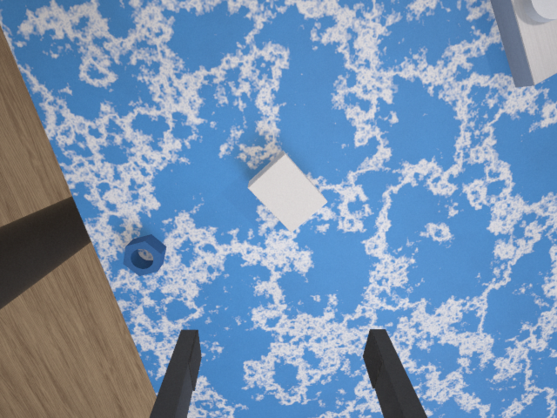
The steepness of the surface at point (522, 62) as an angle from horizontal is 89 degrees.
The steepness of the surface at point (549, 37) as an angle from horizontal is 0 degrees.
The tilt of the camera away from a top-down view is 18 degrees.
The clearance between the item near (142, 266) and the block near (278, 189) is 104 millimetres.
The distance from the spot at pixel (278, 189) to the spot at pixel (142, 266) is 151 millimetres.
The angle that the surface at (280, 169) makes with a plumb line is 90 degrees.
